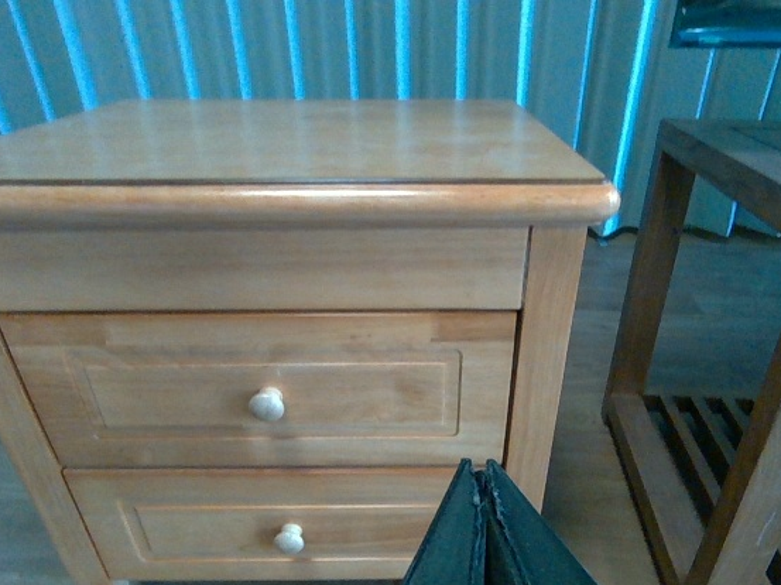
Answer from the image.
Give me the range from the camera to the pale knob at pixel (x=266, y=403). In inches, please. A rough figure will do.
Estimated at 16 inches.
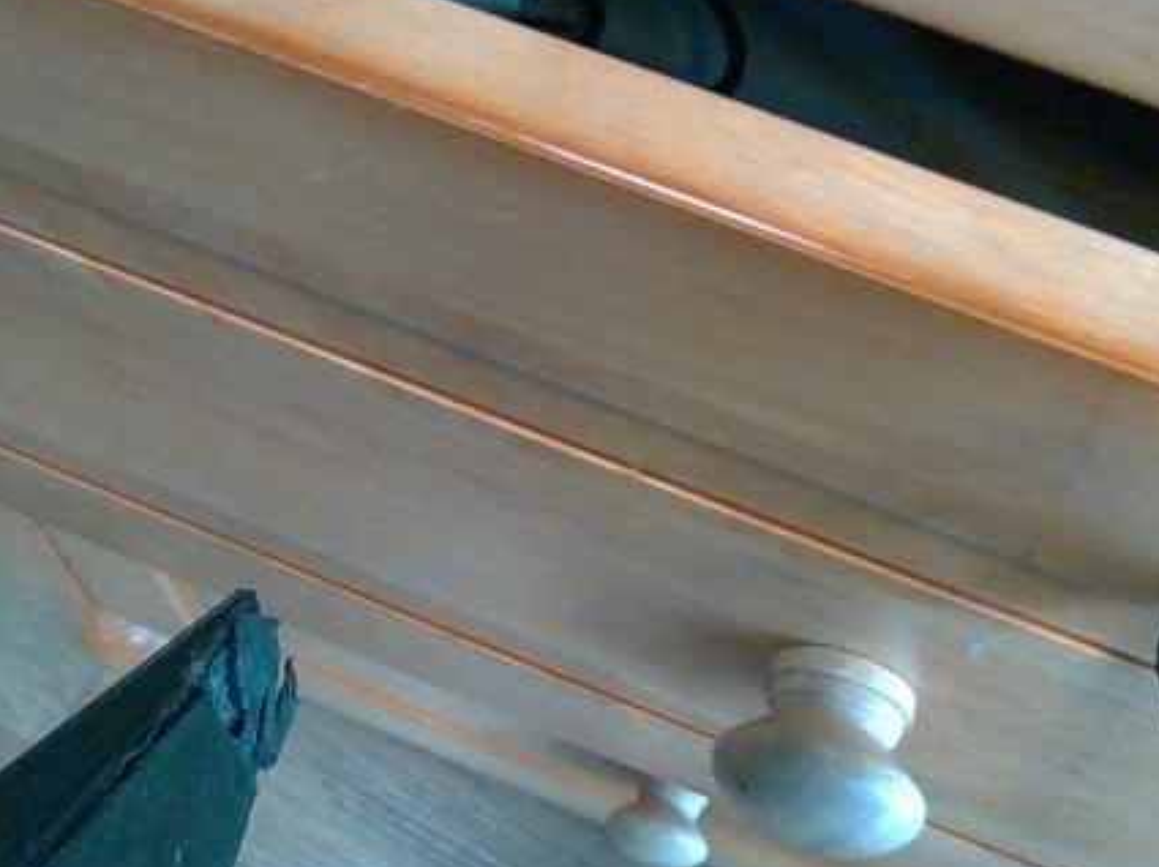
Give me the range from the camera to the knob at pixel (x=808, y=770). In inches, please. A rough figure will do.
Estimated at 4 inches.
